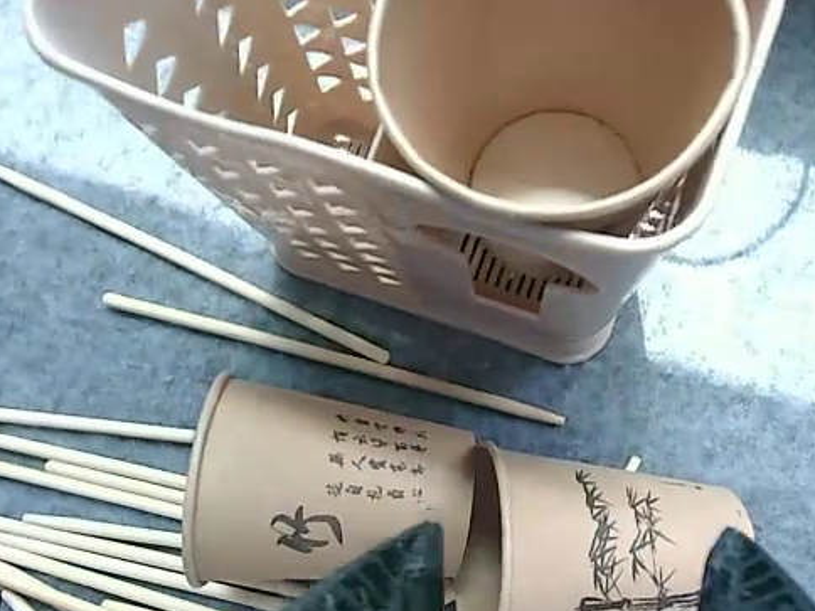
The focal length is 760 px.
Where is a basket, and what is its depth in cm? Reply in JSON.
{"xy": [236, 100], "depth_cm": 24.1}
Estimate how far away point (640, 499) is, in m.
0.240
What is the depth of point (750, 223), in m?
0.309
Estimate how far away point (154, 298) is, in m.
0.309
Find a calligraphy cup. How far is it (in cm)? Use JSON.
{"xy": [327, 485], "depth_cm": 23.6}
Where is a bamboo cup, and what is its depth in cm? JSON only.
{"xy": [608, 552], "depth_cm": 22.7}
